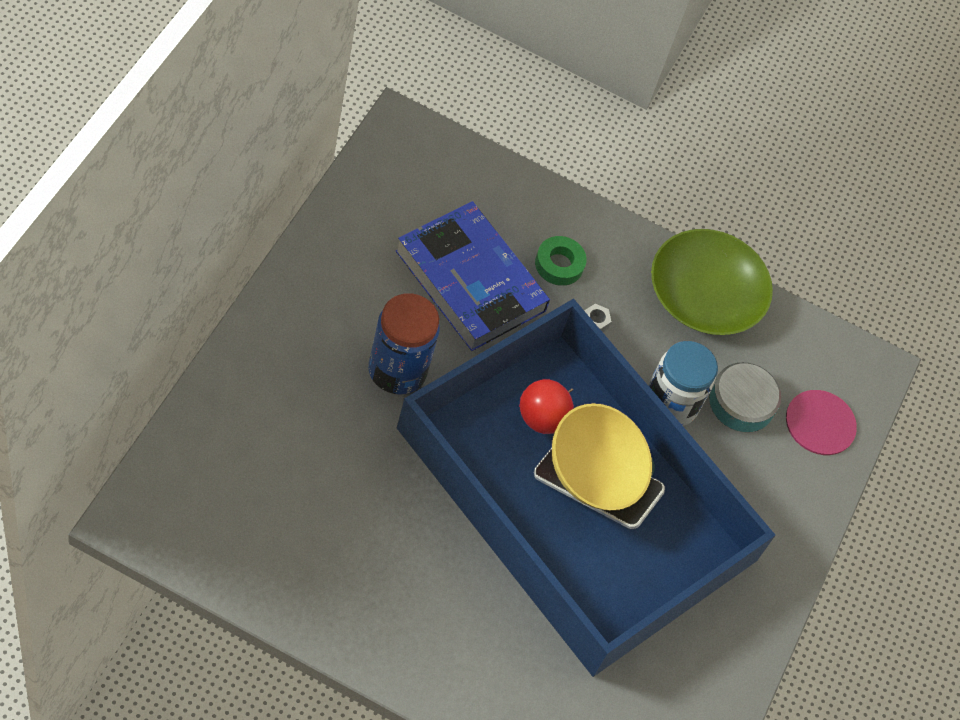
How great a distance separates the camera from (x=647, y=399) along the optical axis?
2223mm

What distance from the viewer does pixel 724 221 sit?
3.558 meters

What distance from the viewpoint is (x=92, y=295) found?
196.3cm

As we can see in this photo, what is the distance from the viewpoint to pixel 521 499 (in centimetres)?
220.0

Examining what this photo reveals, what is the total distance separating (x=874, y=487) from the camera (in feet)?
10.880

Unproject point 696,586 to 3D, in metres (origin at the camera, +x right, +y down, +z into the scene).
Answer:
(0.246, 0.257, 2.100)

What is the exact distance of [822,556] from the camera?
223.1 cm

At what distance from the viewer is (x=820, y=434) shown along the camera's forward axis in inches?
91.04

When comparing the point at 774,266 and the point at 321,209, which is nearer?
the point at 321,209

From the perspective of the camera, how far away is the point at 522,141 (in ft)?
11.730

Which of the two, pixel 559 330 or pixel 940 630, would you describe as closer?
pixel 559 330

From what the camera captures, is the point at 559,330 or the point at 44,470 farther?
the point at 559,330

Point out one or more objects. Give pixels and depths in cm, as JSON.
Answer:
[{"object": "bowl", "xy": [711, 281], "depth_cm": 240.2}, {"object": "can", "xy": [745, 397], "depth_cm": 228.5}]

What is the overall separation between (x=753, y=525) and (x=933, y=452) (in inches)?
51.67

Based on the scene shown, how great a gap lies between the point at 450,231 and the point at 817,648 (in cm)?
119.7

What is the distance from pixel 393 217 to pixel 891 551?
132.1 cm

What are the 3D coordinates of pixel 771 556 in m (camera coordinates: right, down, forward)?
(0.350, 0.236, 2.220)

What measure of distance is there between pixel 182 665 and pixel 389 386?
923 mm
